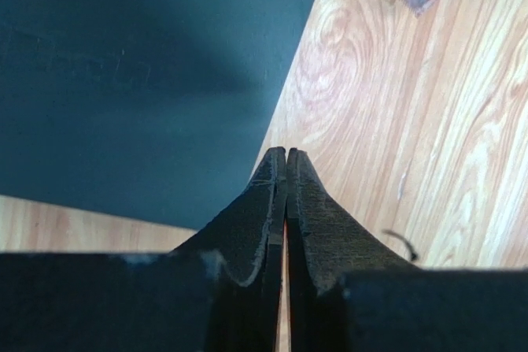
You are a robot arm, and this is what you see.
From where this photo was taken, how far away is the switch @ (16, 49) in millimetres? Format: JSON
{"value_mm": 155}
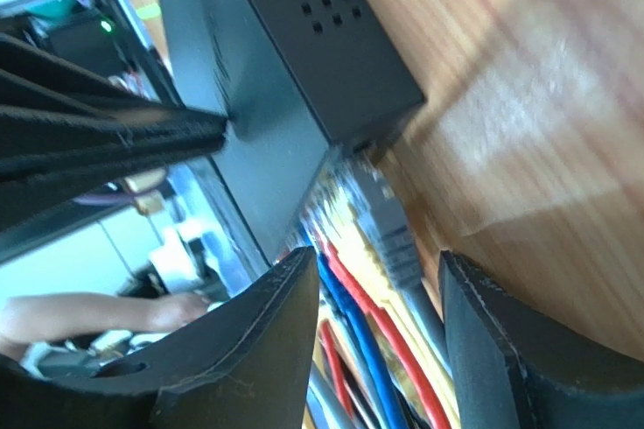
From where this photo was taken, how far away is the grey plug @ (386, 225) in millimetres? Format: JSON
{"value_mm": 147}
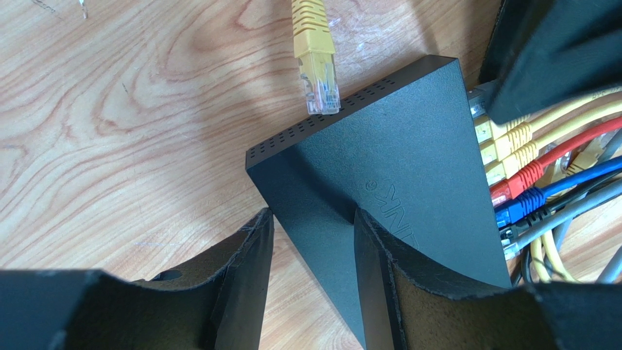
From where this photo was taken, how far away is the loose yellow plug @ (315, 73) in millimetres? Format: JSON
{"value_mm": 113}
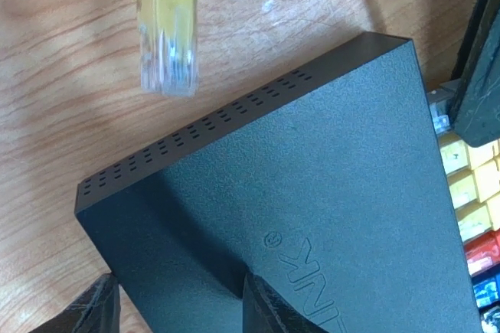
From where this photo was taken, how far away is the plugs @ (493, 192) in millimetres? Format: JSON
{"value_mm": 161}
